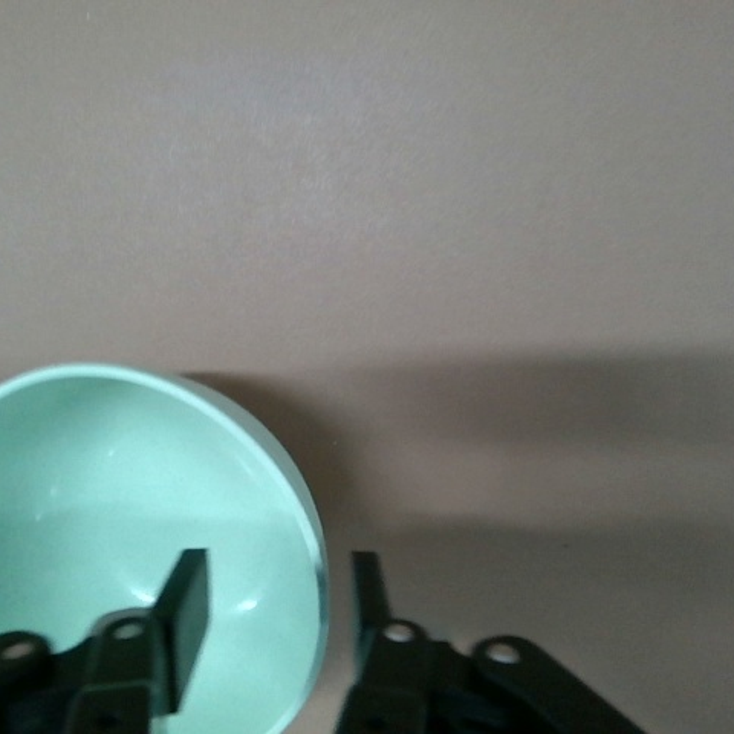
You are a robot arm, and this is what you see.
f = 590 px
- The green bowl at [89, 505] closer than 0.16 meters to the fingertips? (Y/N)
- Y
